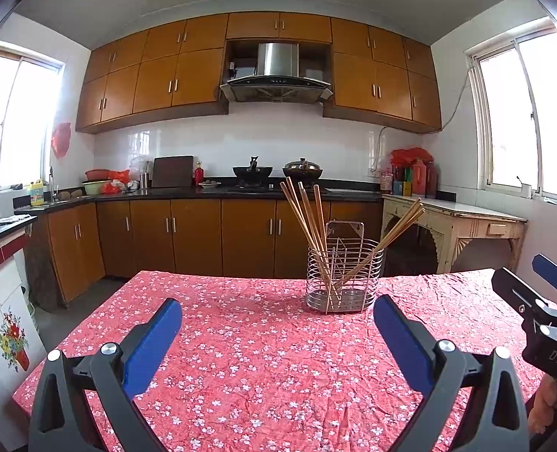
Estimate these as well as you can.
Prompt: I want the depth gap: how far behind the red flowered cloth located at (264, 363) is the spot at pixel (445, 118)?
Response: 4.3 ft.

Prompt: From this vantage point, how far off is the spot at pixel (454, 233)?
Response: 2.6 ft.

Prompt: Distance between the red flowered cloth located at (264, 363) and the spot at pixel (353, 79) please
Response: 6.6 ft.

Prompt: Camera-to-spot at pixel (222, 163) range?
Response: 6.7 ft.

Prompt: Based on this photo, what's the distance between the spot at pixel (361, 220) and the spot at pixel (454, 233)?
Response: 2.7 ft.

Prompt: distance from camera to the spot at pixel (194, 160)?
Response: 6.6 ft.

